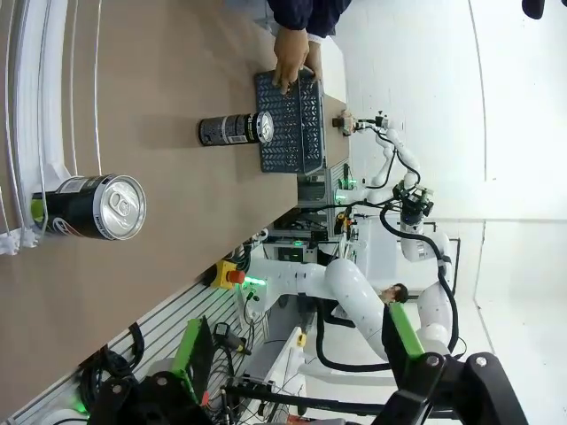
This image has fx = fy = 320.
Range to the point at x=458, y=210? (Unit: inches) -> Approx. 151 in.
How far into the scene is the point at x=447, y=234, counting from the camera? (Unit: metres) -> Approx. 3.95 m.
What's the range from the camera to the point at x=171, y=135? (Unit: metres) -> Approx. 0.52 m.
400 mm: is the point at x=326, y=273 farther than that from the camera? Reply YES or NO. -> YES.
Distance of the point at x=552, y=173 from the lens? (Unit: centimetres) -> Approx. 321 cm.
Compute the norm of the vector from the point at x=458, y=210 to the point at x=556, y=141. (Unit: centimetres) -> Approx. 179 cm.
